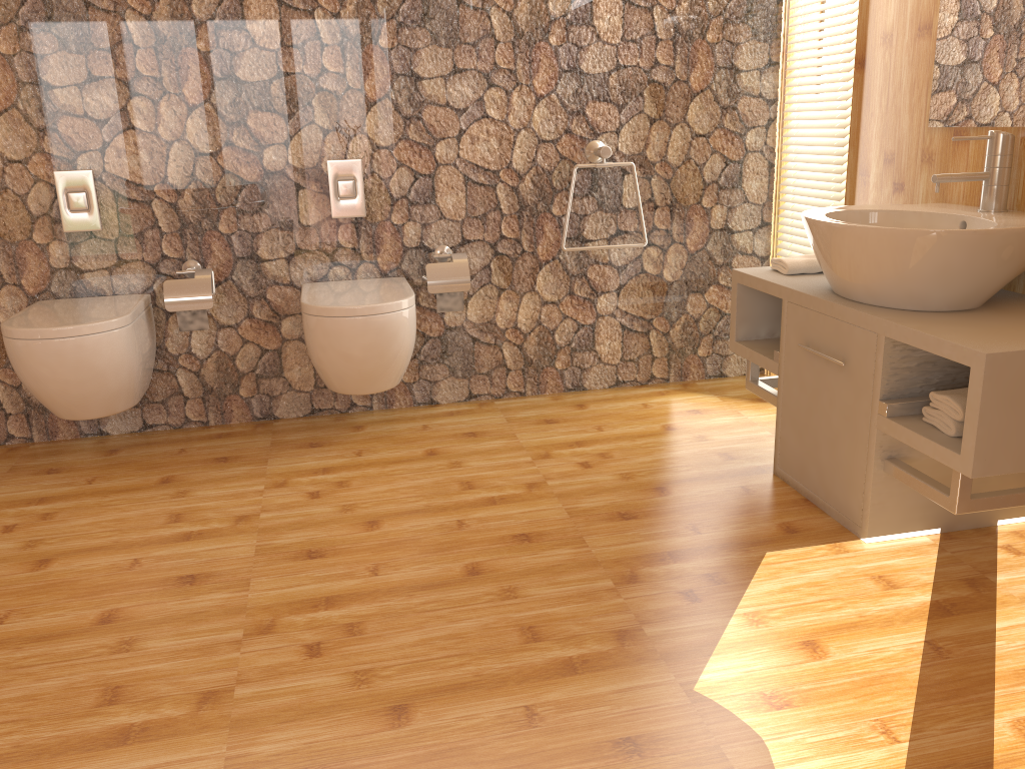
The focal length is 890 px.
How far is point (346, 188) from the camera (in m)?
3.112
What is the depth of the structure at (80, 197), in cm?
294.9
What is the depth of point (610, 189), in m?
3.185
